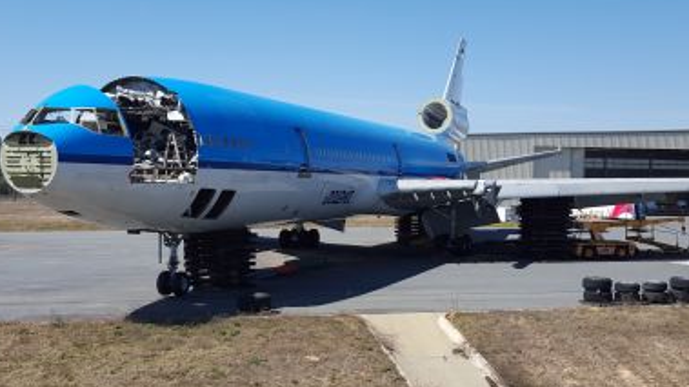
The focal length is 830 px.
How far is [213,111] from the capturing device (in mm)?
22998

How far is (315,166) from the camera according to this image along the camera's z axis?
2835cm

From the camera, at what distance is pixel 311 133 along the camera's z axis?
2874 cm

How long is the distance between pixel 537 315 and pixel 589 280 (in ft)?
8.81

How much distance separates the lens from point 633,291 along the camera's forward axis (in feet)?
73.7

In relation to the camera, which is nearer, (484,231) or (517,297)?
(517,297)

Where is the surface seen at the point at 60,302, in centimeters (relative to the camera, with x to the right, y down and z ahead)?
(-796, 307, 2334)

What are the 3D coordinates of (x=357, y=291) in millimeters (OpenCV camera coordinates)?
(397, 3041, 25558)

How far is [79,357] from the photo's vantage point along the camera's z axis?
17577 mm

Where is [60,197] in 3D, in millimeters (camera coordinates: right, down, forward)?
(-6457, 85, 18938)

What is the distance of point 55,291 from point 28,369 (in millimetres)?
9063

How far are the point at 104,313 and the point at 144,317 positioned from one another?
1.33m

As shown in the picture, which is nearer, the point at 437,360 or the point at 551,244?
the point at 437,360

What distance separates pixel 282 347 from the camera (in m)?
18.3

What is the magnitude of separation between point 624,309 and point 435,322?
16.9 ft

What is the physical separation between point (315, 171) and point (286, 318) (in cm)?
882

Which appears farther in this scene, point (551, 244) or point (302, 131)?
point (551, 244)

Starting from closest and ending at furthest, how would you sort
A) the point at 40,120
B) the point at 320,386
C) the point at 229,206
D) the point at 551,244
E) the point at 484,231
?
the point at 320,386
the point at 40,120
the point at 229,206
the point at 551,244
the point at 484,231

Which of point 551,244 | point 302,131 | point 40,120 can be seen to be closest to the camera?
point 40,120

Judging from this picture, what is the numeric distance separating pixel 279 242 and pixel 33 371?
2440cm

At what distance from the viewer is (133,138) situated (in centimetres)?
2080

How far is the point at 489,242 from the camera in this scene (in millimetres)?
43739

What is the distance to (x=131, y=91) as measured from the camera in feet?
72.5
